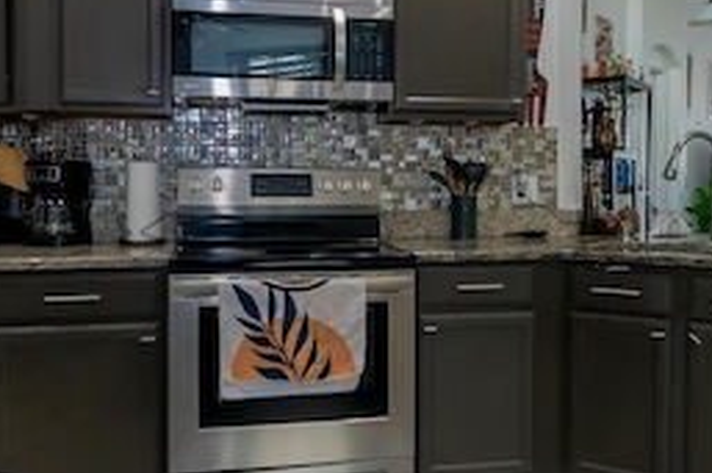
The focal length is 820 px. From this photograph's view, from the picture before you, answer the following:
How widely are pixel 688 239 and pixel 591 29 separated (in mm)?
1792

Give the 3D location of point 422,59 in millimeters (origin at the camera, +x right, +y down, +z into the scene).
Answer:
(259, -688, 3118)

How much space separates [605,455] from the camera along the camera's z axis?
9.48 feet

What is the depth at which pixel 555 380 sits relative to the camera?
297 centimetres

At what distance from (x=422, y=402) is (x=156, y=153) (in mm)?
1458

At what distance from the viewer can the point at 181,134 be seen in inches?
131

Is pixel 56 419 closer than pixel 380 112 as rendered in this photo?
Yes

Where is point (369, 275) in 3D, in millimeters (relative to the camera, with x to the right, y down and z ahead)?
(49, 125, 2723)

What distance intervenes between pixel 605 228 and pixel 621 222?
0.08 m

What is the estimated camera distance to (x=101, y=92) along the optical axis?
293cm

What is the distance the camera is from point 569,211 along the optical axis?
11.4 feet

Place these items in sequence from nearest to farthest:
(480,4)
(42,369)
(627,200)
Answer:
(42,369), (480,4), (627,200)

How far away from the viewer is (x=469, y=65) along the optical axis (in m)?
3.16

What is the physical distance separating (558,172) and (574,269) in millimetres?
677

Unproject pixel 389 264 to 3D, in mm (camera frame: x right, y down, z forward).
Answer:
(115, 89, 2757)

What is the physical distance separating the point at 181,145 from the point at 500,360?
152 cm

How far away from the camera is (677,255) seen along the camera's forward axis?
269 cm

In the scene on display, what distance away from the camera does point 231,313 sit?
2.60m

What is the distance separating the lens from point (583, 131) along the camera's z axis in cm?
367

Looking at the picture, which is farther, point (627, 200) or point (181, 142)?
point (627, 200)

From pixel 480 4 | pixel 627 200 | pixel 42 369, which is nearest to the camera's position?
pixel 42 369

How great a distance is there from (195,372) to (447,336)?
87 centimetres

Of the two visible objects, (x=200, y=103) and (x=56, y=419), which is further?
(x=200, y=103)
